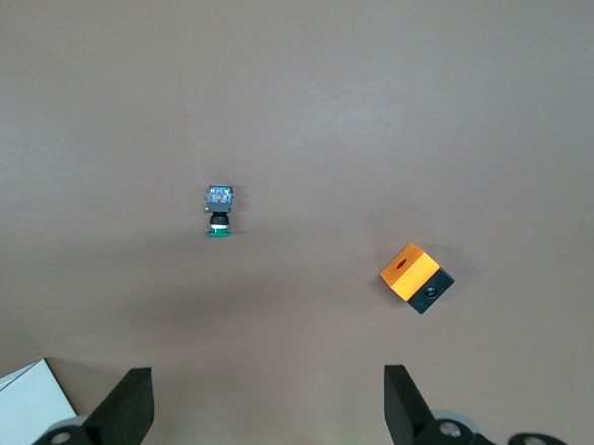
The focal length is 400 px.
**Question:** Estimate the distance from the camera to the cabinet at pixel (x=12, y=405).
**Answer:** 567 mm.

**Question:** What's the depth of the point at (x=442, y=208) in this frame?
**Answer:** 633 mm.

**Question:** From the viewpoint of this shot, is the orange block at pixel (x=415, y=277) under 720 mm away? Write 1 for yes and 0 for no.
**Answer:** 1

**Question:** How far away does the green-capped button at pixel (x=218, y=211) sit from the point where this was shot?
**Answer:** 607 mm.

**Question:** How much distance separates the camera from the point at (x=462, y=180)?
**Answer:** 627 mm.

